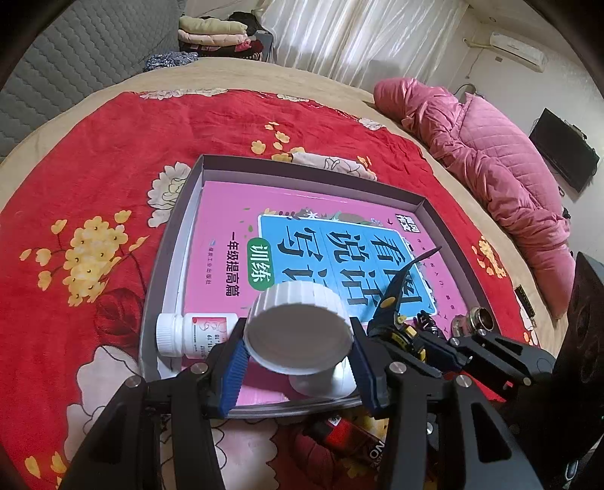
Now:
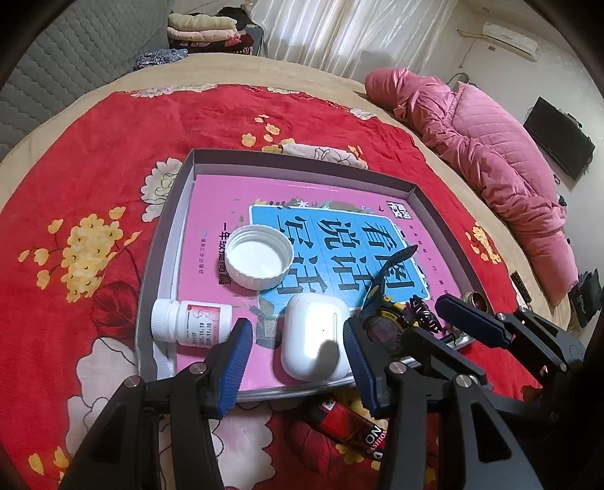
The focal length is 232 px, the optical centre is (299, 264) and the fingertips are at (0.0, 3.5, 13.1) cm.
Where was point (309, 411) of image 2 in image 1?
[314, 426]
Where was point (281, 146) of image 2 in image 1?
[291, 155]
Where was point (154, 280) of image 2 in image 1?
[159, 289]
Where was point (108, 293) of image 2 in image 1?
[112, 300]
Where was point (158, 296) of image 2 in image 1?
[163, 307]
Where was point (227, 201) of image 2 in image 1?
[236, 210]
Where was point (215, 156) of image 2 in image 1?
[224, 163]
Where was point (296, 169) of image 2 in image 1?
[306, 178]
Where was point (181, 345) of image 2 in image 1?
[189, 358]
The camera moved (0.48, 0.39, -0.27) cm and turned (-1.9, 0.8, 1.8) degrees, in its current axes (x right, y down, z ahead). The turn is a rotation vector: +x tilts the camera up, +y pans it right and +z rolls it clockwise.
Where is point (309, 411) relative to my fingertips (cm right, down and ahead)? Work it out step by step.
In image 1: (314, 426)
Lens distortion: too large to triangulate
Estimated depth ≈ 12.4 cm
Right of the camera ≈ 0.6 cm
Down from the camera ≈ 9.2 cm
Offset = (right, down, depth) - fingertips = (0.6, 9.2, 12.4) - (0.0, 3.5, 13.1) = (0.6, 5.7, -0.7) cm
Would closing now pinch that exact spot? no
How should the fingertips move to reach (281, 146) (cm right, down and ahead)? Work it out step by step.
In image 1: (291, 155)
Lens distortion: small
With the camera's turn undone = (291, 155) rotated by (1.9, -0.8, -1.8) degrees = (284, 146)
Parallax in x = 284 - 281 = 3 px, too small to triangulate
Estimated depth ≈ 27.4 cm
Right of the camera ≈ -2.3 cm
Down from the camera ≈ -15.3 cm
Offset = (right, down, depth) - fingertips = (-2.3, -15.3, 27.4) - (0.0, 3.5, 13.1) = (-2.3, -18.8, 14.3) cm
Would closing now pinch that exact spot? no
